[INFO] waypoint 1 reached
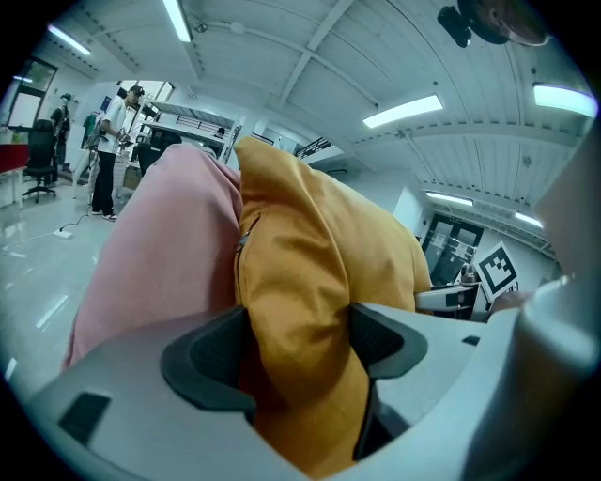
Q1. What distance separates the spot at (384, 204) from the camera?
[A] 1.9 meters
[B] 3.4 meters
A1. B

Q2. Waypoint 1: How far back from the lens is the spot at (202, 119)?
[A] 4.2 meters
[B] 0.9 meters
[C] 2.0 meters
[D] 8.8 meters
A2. C

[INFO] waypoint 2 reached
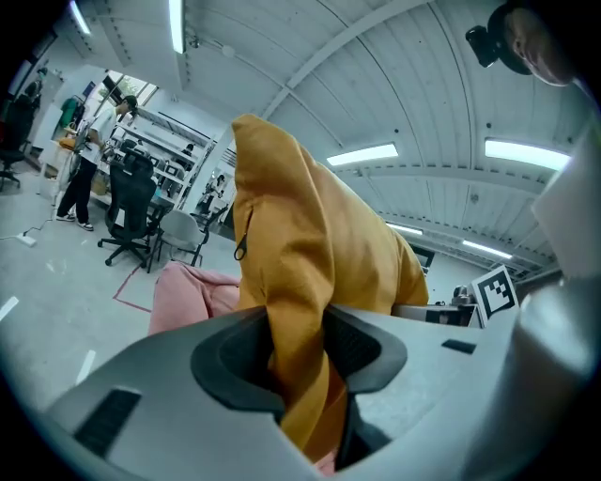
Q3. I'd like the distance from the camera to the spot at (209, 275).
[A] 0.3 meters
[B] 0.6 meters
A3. A

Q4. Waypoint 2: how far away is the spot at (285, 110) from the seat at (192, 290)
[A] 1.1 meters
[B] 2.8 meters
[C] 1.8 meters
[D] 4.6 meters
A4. B

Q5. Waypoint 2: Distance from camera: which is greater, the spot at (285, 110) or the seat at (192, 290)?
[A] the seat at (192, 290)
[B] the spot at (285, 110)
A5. B

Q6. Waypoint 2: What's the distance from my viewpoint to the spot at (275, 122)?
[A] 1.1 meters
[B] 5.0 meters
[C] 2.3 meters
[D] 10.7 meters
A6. C

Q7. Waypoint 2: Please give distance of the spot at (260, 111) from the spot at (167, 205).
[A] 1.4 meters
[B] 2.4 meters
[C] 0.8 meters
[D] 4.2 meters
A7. B

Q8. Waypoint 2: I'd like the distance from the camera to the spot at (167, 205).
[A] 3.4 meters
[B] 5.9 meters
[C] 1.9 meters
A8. C

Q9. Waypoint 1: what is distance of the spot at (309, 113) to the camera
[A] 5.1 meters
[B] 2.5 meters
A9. B

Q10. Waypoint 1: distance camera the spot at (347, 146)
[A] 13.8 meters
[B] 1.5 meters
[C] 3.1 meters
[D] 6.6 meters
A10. C

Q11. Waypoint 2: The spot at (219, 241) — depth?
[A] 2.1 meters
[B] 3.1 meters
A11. B

